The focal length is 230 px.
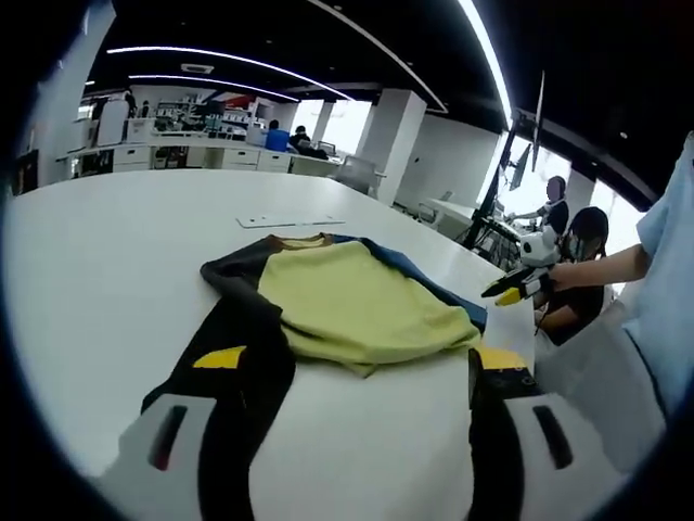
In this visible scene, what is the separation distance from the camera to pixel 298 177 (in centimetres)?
103.3

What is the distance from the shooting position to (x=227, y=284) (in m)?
0.22

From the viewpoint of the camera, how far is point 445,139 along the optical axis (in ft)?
14.69

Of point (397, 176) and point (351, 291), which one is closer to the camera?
point (351, 291)

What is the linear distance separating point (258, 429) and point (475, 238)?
1168 millimetres

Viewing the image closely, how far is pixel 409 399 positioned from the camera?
194 mm

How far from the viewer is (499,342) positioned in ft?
1.07

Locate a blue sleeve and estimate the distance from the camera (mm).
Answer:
[433, 284], 387 mm

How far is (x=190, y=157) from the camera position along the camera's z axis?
3158 millimetres

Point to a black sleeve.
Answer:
(233, 337)

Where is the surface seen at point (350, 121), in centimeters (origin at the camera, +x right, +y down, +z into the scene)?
(-18.2, -346.4, 524.1)

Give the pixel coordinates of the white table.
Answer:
(97, 261)

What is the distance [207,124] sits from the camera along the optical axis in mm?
3904

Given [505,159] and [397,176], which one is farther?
[397,176]

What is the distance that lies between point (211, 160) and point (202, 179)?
1981mm

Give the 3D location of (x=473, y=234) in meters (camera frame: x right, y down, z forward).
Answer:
(0.582, -0.098, 1.048)

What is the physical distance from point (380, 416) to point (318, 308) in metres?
0.14

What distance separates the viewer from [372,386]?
19.9cm

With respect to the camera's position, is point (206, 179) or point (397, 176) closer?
point (206, 179)

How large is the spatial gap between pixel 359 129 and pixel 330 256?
5706mm

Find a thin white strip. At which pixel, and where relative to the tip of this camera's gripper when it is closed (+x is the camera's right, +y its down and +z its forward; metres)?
[287,220], offset (-0.158, -0.127, 0.383)
